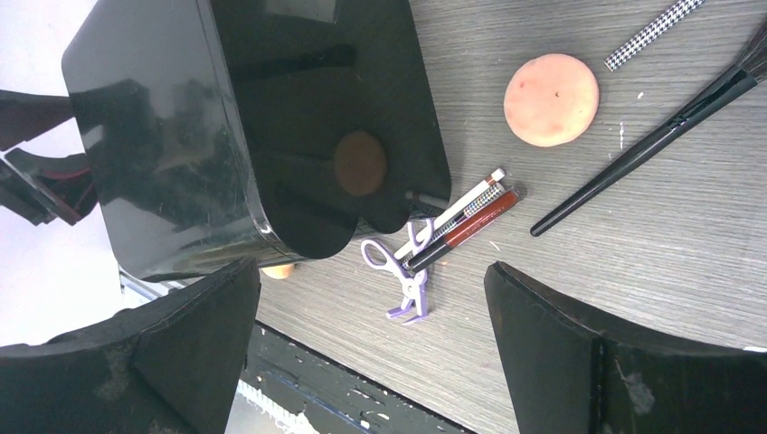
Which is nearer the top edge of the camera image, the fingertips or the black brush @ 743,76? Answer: the black brush @ 743,76
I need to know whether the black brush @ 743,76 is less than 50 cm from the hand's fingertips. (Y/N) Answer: Y
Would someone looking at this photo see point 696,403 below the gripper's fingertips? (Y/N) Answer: Y
